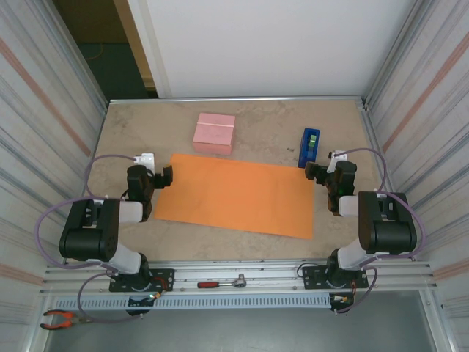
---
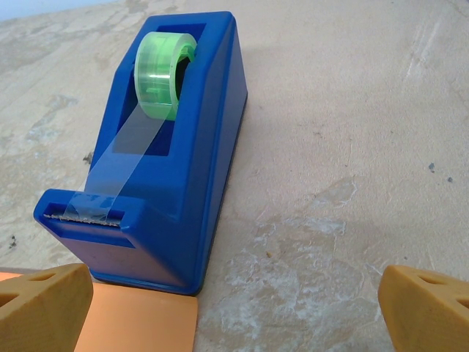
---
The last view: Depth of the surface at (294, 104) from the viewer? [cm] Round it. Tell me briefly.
That's 21 centimeters.
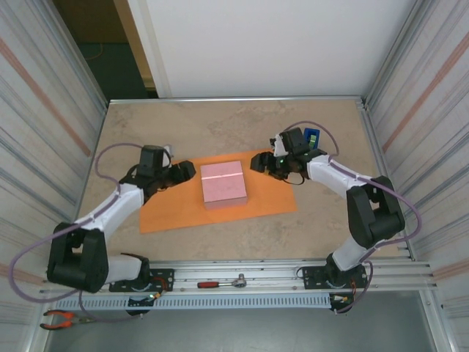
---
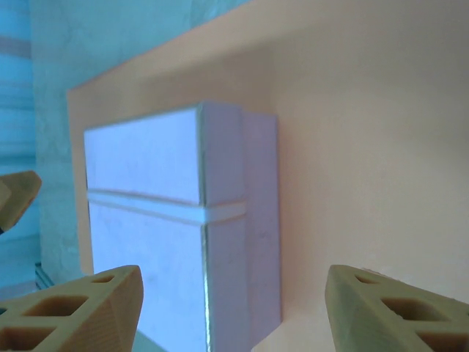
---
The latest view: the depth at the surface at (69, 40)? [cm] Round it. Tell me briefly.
The camera is 43 centimeters from the surface at (69, 40).
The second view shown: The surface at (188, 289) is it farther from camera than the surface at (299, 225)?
No.
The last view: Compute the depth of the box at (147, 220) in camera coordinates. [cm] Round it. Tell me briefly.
About 18 centimeters from the camera.
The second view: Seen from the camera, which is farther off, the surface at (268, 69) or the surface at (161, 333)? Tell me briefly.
The surface at (268, 69) lies farther out.
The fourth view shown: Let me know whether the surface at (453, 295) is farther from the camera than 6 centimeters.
Yes.
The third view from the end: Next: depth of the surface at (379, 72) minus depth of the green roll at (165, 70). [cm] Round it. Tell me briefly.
About 9 centimeters further away.
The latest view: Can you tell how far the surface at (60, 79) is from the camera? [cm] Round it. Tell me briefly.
46 centimeters or so.
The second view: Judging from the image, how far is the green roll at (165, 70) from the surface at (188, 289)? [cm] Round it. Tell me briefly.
Straight line: 10 centimeters.
